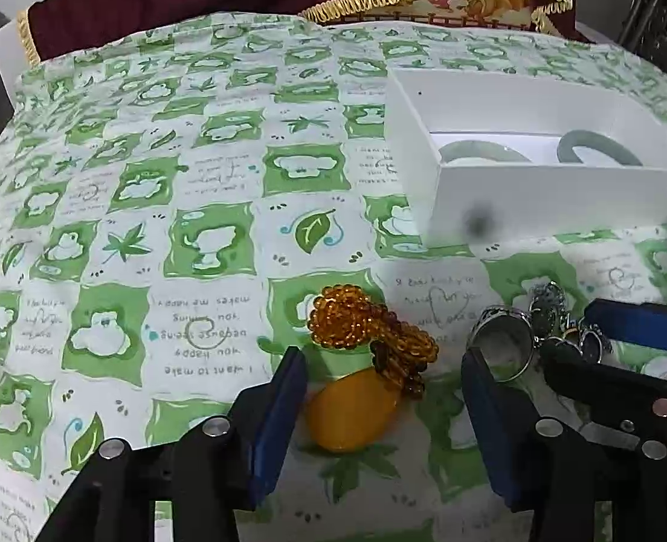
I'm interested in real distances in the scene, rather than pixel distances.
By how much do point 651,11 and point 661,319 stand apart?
0.864 metres

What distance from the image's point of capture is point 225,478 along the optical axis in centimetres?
6.9

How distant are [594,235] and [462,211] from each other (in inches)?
3.36

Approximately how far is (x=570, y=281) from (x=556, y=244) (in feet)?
0.076

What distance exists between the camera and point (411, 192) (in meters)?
0.171

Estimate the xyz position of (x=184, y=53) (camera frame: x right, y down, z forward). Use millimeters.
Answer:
(-171, -232, 332)

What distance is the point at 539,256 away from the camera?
0.153m

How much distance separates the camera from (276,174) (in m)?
0.189

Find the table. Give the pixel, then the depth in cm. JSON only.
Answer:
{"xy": [154, 190], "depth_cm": 18.8}

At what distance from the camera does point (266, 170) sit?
192 mm

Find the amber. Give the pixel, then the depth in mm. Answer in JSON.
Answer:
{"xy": [351, 414], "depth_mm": 108}

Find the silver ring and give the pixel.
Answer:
[502, 341]

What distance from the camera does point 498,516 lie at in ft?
0.296

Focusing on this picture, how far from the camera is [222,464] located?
0.071 metres

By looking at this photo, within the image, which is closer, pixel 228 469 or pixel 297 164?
pixel 228 469

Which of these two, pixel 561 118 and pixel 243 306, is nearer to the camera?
pixel 243 306

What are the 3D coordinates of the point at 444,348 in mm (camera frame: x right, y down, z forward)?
(40, 28, 129)

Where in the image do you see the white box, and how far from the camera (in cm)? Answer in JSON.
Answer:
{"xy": [559, 208], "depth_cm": 14.7}

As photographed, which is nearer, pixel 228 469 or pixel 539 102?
pixel 228 469

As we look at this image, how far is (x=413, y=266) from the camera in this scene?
0.152 metres

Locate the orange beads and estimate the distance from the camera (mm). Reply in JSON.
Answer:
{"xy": [366, 329], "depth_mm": 121}

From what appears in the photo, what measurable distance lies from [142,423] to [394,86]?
190 millimetres
